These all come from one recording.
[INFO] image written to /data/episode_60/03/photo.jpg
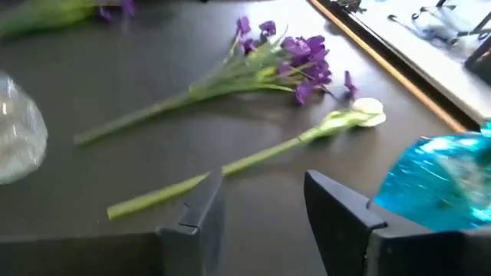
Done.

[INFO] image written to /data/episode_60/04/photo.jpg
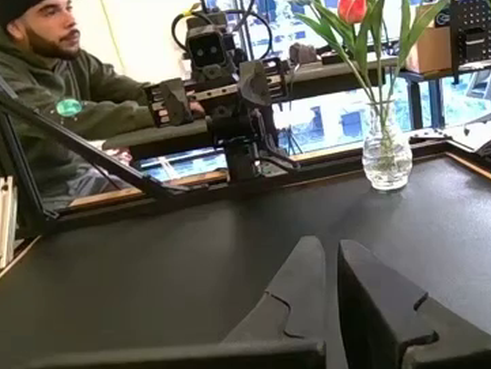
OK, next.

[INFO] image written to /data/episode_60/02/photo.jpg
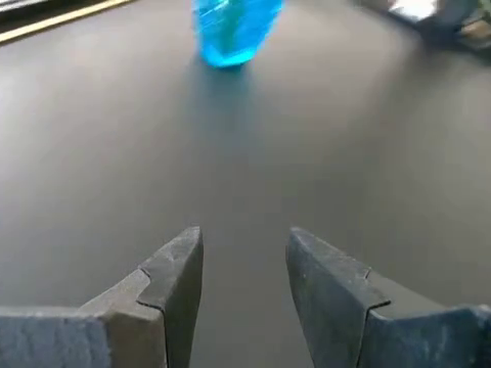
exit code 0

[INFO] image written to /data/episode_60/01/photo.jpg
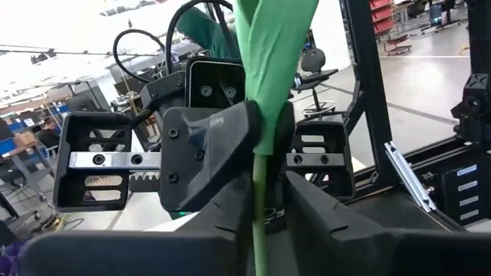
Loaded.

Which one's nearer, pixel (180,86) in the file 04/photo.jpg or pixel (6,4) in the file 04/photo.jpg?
Pixel (180,86) in the file 04/photo.jpg

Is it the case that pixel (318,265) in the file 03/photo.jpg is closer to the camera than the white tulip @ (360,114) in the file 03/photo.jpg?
Yes

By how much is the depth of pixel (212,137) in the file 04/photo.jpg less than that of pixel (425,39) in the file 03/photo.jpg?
70.9 inches

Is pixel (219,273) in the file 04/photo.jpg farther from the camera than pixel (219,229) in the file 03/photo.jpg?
Yes

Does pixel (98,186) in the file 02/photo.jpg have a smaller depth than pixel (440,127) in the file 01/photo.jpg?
Yes

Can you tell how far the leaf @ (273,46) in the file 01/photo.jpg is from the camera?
2.9 inches

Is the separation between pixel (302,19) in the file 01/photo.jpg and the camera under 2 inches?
No

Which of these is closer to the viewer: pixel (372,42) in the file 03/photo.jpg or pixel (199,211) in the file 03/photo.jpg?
Pixel (199,211) in the file 03/photo.jpg

